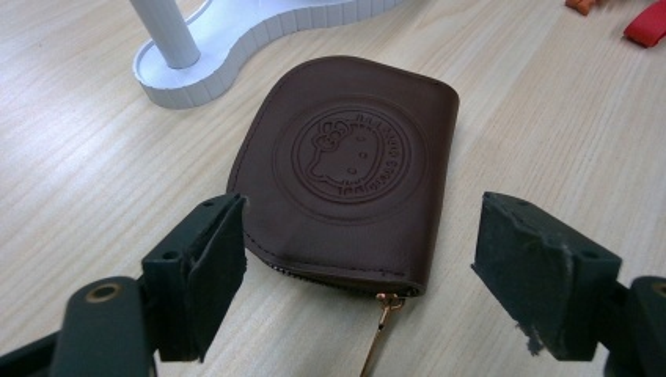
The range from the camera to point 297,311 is 14cm.
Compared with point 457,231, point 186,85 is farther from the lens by 4cm.
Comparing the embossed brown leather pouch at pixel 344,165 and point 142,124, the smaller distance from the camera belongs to the embossed brown leather pouch at pixel 344,165.
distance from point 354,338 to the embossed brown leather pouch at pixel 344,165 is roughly 7cm
